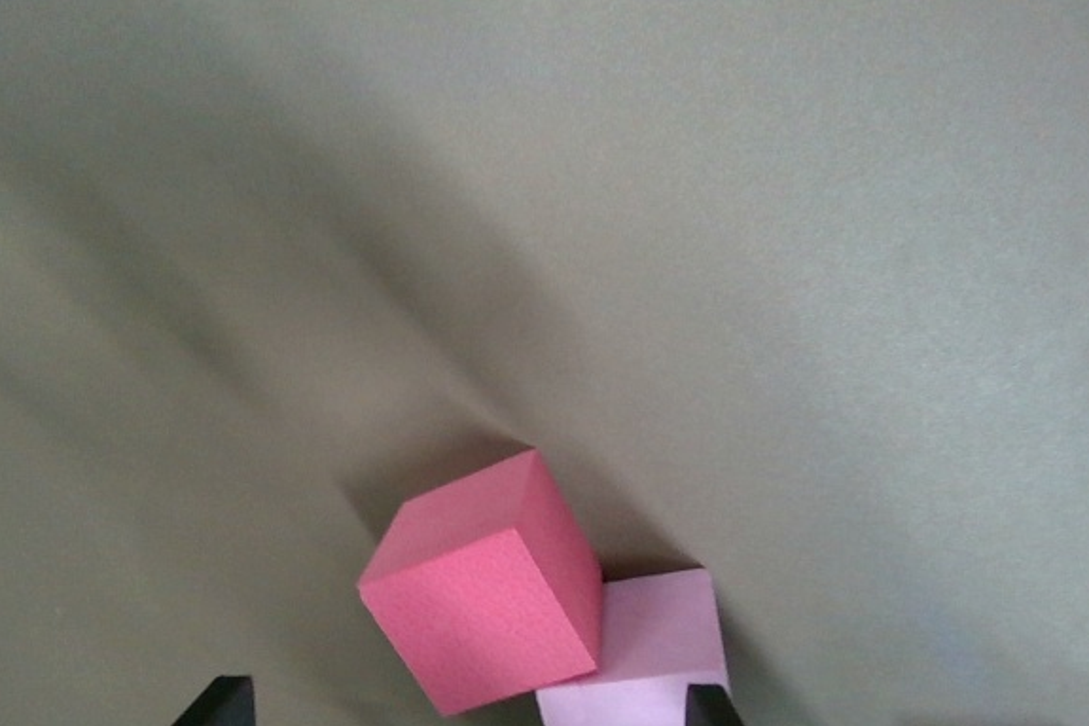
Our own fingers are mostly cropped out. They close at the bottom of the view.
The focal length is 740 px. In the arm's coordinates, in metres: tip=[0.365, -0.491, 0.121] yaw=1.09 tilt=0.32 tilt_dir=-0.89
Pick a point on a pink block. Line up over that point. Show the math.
Pink block: pixel (480, 584)
Spot straight below the gripper: (512, 555)
Offset right in the image ≈ -0.011 m
Offset up in the image ≈ -0.011 m
Image right, in the arm's axes = (cos(yaw), sin(yaw)) = (cos(1.09), sin(1.09)) = (0.462, 0.887)
Image up, in the arm's axes = (-sin(yaw), cos(yaw)) = (-0.887, 0.462)
Move = offset right * image right + offset up * image up = -0.011 * (0.462, 0.887) + (-0.011) * (-0.887, 0.462) = (0.005, -0.015) m
New position = tip + move = (0.365, -0.491) + (0.005, -0.015) = (0.370, -0.506) m
Distance to move = sqrt(0.005^2 + (-0.015)^2) = 0.016 m
Already lined up (within 0.02 m)? 0.016 < 0.02, so yes
